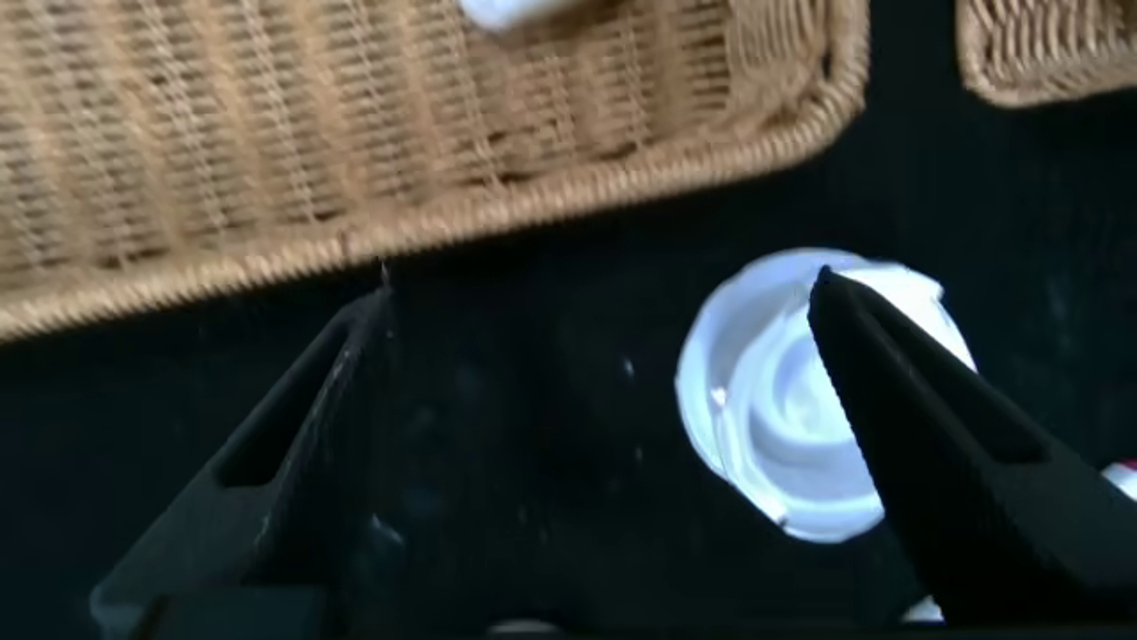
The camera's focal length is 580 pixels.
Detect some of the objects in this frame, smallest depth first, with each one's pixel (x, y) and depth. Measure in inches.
1. wicker basket: [155, 153], 7.2 in
2. wicker basket: [1013, 52], 7.8 in
3. white object: [759, 406], 8.0 in

